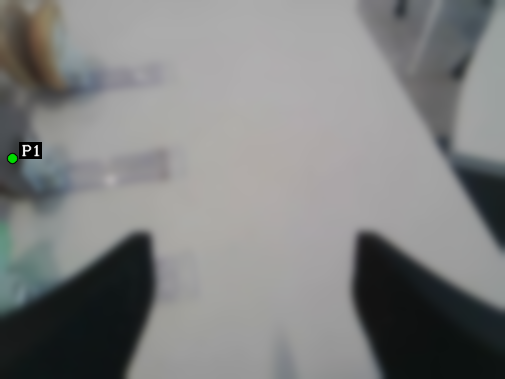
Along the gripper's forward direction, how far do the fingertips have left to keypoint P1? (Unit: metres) 0.166
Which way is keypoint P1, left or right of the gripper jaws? left
